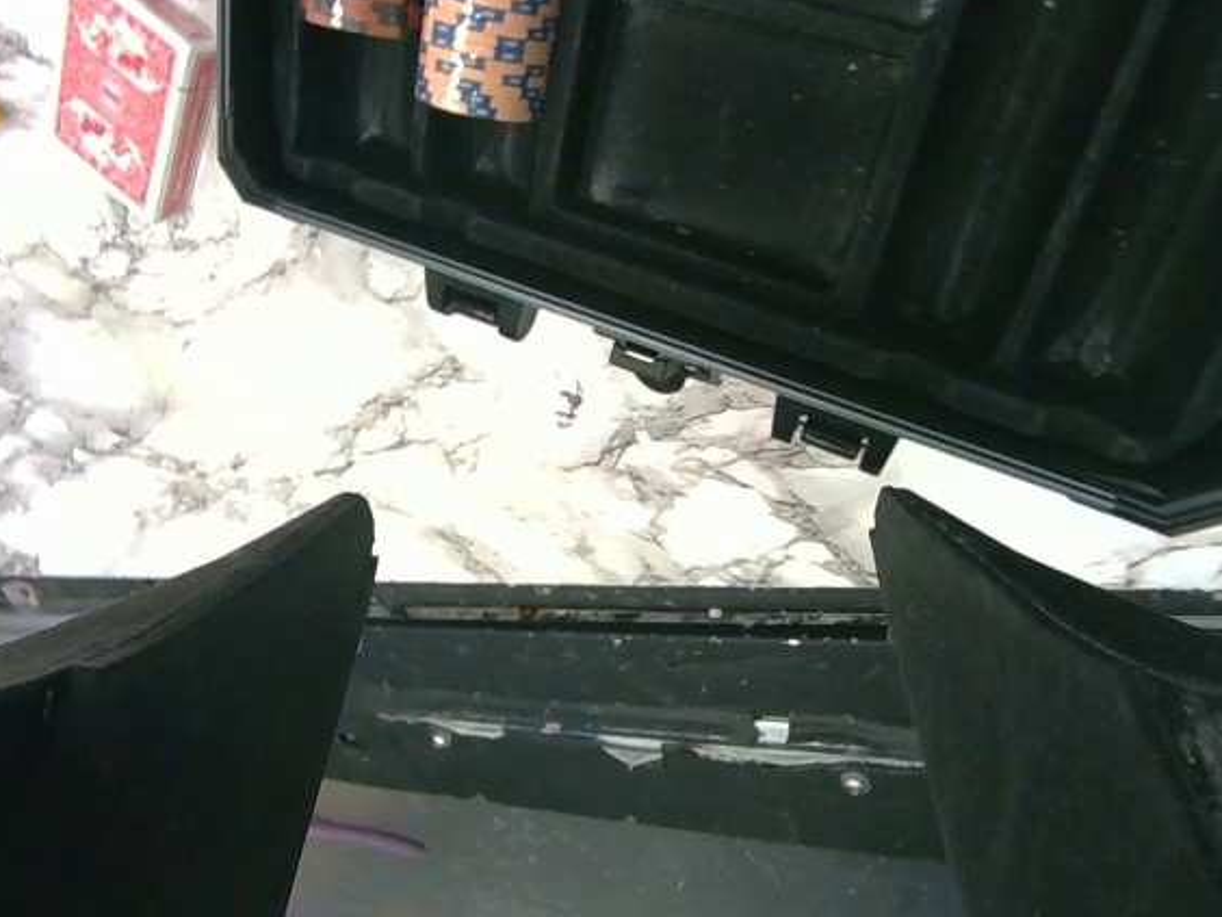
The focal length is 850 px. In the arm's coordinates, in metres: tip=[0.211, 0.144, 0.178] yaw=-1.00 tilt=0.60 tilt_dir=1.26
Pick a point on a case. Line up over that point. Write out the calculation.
Case: pixel (737, 118)
Going straight down, the gripper lands at: (789, 326)
Offset right in the picture ≈ -0.027 m
Offset up in the picture ≈ 0.052 m
Picture right, in the arm's axes = (cos(yaw), sin(yaw)) = (cos(-1.00), sin(-1.00)) = (0.540, -0.841)
Picture up, in the arm's axes = (-sin(yaw), cos(yaw)) = (0.841, 0.540)
Move = offset right · picture right + offset up · picture up = -0.027 · (0.540, -0.841) + 0.052 · (0.841, 0.540) = (0.029, 0.051) m
Goal = tip + move = (0.211, 0.144) + (0.029, 0.051) = (0.240, 0.195) m
Length of the move = √(0.029² + 0.051²) = 0.059 m
Lined up before the move (within 0.02 m)? 0.059 ≥ 0.02, so no
